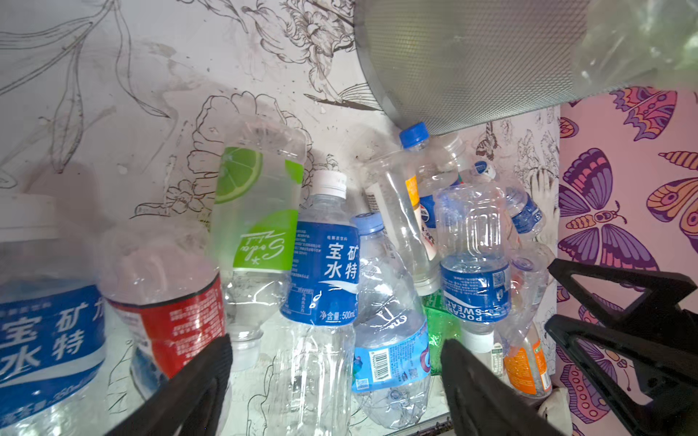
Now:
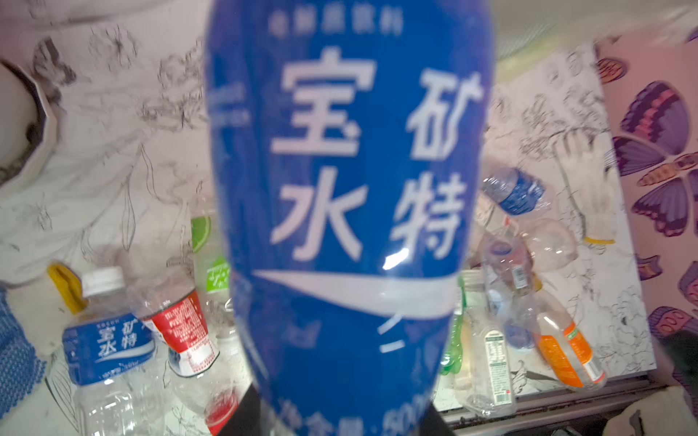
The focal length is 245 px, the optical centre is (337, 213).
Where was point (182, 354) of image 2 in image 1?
hidden
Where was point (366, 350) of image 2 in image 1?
moved
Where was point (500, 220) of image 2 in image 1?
[514, 235]
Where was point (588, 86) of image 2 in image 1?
[554, 136]
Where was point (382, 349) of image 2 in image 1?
moved
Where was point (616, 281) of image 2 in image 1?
[546, 302]
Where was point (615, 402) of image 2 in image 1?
[535, 403]
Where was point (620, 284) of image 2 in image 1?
[548, 305]
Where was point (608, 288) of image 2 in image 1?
[542, 307]
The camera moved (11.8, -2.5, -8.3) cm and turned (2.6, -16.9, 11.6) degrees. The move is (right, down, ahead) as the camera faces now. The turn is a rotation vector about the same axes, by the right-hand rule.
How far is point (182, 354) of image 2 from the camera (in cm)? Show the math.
In image 1: hidden, so can't triangulate
Estimated depth ≈ 21.6 cm
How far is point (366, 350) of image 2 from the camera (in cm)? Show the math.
In image 1: it moved, so can't triangulate
Estimated depth ≈ 4.9 cm
